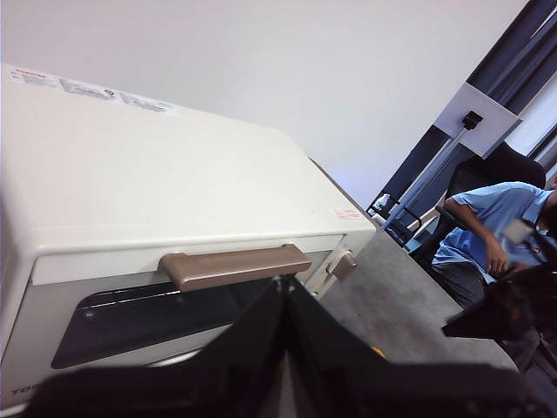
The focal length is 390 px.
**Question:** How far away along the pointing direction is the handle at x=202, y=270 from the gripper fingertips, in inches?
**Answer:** 5.1 inches forward.

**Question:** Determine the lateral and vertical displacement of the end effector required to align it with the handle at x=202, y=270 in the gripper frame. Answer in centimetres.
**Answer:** Shift 5.7 centimetres to the left and 6.0 centimetres down.

